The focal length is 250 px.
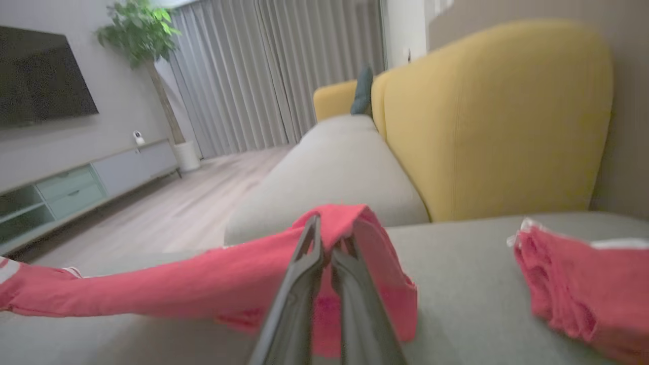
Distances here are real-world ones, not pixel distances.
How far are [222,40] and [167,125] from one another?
140.7cm

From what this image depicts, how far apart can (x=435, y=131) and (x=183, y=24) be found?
428.9 centimetres

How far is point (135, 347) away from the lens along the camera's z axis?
11.67 inches

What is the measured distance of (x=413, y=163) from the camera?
0.772 meters

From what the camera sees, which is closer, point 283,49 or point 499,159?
point 499,159

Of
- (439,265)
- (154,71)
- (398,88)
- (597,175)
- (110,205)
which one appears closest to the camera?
(439,265)

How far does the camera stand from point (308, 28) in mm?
3296

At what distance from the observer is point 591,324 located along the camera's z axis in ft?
0.578

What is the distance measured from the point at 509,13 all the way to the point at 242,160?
10.397ft

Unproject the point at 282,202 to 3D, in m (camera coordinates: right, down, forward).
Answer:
(-0.121, -0.002, 0.713)

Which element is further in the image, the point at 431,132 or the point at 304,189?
the point at 304,189

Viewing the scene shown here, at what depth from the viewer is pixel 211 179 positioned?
2.773 m

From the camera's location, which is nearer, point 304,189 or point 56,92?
point 304,189

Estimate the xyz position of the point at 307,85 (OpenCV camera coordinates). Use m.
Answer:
(-0.262, -1.692, 3.591)

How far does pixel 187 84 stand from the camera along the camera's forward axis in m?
3.718

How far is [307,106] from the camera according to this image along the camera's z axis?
3.709 m

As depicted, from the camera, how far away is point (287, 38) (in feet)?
11.042

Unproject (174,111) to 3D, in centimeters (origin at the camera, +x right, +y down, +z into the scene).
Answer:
(-216.8, -130.9, 355.3)

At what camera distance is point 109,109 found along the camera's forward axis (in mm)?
2540

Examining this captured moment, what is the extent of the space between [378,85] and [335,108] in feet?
3.434

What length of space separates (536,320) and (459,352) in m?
0.087

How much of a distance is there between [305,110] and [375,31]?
1.377m

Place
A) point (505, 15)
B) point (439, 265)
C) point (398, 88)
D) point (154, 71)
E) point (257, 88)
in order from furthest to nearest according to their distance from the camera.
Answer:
point (257, 88) > point (154, 71) > point (398, 88) > point (505, 15) > point (439, 265)
